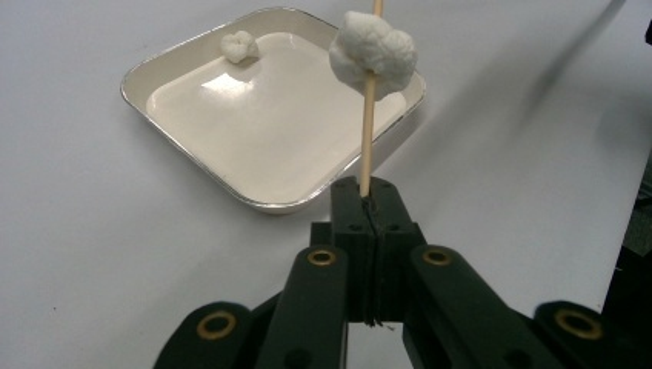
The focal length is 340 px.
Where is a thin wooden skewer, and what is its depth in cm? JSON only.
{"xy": [369, 82], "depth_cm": 11.6}
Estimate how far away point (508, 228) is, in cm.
17.8
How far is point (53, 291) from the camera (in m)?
0.143
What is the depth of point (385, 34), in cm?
9.9
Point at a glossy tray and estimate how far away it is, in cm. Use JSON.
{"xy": [262, 116], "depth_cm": 21.3}
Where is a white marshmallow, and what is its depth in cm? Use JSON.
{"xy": [372, 48], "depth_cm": 10.2}
